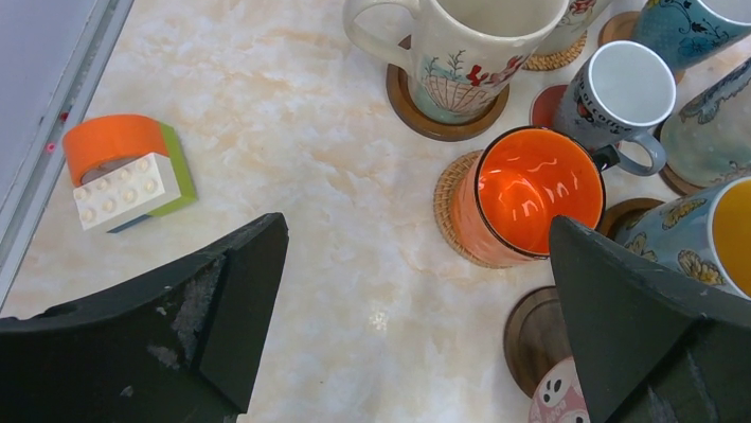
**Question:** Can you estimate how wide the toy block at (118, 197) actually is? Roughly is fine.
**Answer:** 4 centimetres

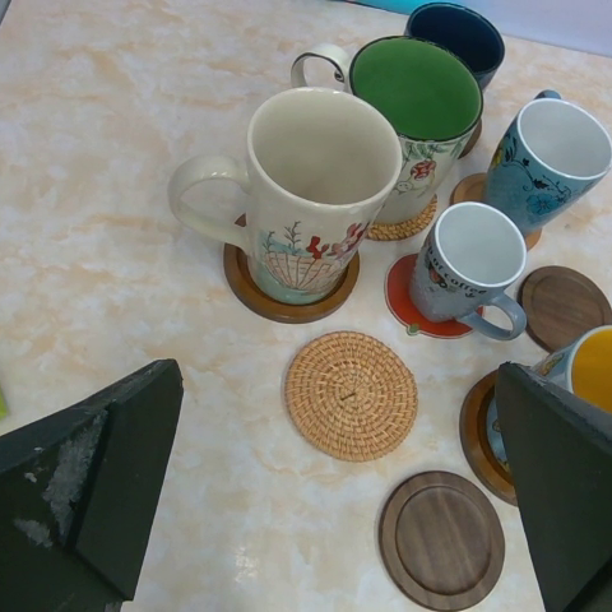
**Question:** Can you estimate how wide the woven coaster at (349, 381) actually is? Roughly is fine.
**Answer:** 10 centimetres

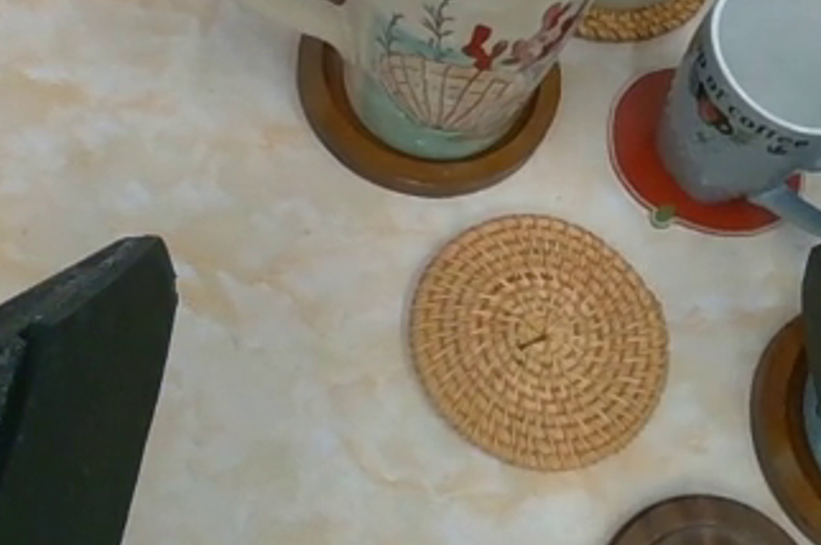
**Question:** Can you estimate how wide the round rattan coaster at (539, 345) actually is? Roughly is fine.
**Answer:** 10 centimetres

